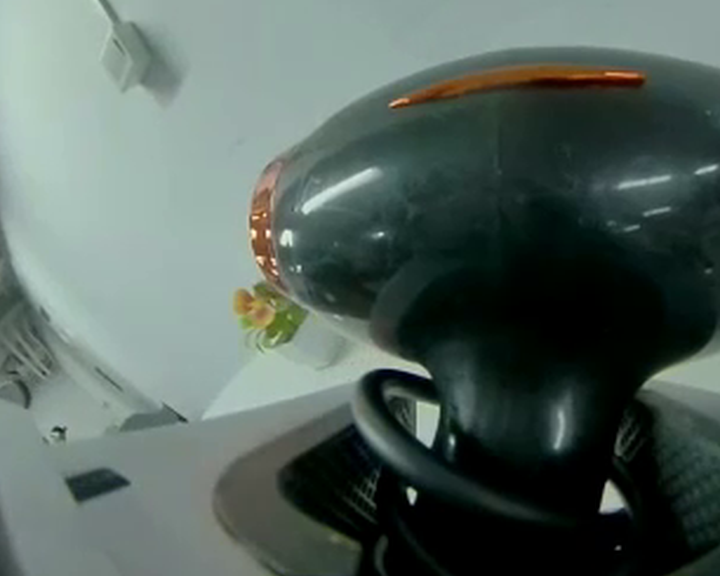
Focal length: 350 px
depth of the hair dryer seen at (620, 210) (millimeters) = 49
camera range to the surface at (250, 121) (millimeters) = 553
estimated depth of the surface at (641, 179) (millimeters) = 46
